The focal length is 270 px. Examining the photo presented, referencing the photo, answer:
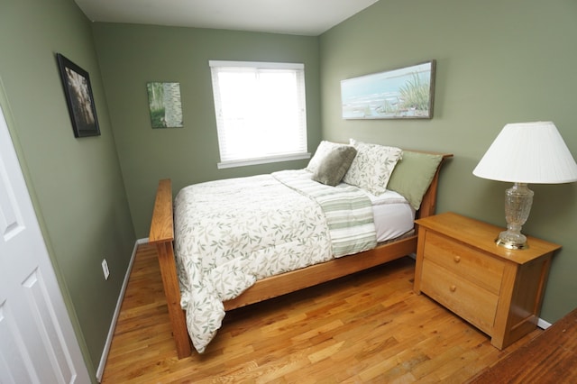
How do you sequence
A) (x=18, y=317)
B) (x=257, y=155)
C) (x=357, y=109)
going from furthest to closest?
(x=257, y=155)
(x=357, y=109)
(x=18, y=317)

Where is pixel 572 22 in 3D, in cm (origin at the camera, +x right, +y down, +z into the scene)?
(152, -91, 142)

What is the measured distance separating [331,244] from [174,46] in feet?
9.18

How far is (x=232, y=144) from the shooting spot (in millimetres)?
3506

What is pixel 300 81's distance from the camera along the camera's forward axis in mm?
3703

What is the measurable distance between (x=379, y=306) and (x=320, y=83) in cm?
299

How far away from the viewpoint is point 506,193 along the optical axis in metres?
1.58

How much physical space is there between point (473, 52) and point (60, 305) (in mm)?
2922

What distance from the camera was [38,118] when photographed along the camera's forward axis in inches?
54.2

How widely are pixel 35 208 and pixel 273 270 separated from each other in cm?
131

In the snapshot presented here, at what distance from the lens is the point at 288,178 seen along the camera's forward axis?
2.92 metres

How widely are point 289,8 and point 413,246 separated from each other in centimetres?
262

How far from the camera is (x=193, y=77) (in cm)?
314

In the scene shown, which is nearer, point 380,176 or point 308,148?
point 380,176

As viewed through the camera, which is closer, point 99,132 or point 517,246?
point 517,246

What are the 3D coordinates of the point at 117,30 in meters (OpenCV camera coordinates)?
(-1.80, -1.71, 2.80)

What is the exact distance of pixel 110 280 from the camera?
6.65 feet

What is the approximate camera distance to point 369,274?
95.6 inches

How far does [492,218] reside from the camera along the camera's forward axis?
1926 millimetres

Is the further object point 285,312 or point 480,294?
point 285,312

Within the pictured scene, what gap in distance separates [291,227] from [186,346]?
0.99m

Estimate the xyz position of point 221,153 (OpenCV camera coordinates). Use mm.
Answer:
(-875, -499, 3467)

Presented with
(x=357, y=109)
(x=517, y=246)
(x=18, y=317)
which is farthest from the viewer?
(x=357, y=109)
